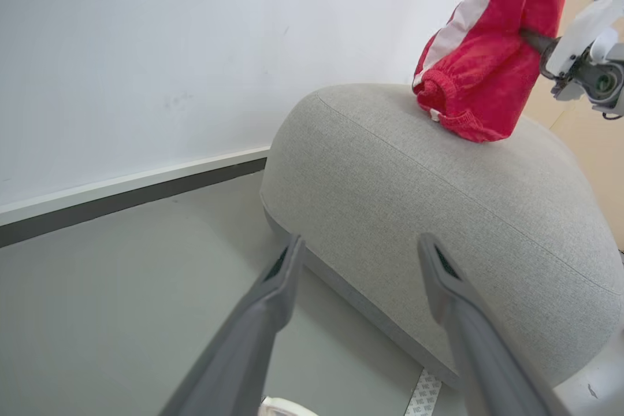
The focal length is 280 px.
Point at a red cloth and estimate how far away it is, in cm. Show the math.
Location: (472, 84)
Edge pixels: (435, 33), (536, 79)
Apparent span = √((536 - 435)² + (79 - 33)²) = 111 px
True span ≈ 15.1 cm
Distance from the camera = focal length × true span / apparent span = 280 × 15.1 / 111 = 38.1 cm
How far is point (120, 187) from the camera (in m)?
0.48
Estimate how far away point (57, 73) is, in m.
0.33
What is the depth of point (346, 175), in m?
0.39
